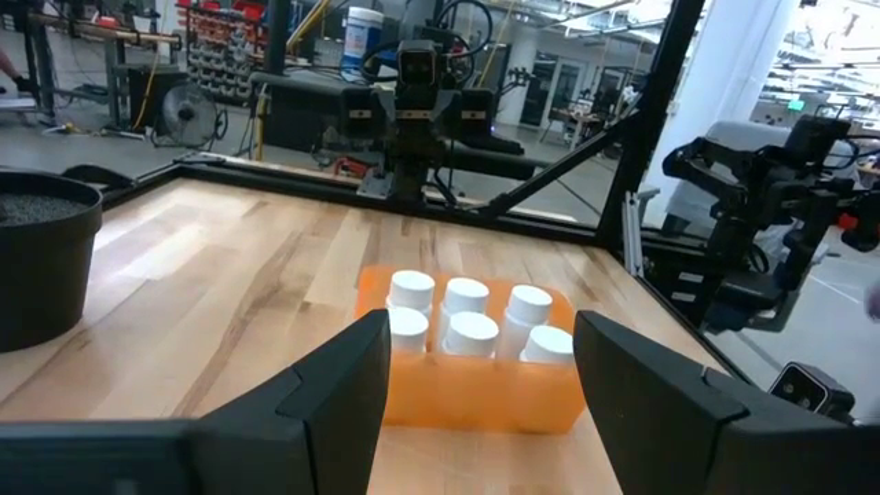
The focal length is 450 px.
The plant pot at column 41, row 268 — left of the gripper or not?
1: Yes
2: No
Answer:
1
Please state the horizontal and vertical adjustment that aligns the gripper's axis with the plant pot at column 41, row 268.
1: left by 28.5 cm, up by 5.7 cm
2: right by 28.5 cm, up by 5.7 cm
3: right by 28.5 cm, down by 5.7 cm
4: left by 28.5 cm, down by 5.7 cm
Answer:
4
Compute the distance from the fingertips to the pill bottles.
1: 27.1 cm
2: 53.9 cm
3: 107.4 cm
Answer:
1
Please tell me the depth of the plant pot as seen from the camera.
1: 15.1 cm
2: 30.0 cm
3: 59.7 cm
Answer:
2
